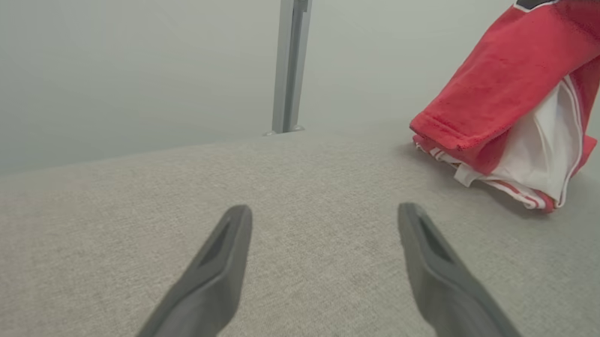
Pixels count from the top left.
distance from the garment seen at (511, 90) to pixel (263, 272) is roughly 0.25 m
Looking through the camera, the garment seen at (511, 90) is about 0.30 m away.
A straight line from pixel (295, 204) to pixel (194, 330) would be 0.19 m long.
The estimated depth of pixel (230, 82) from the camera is 0.64 m.
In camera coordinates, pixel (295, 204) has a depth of 0.26 m.
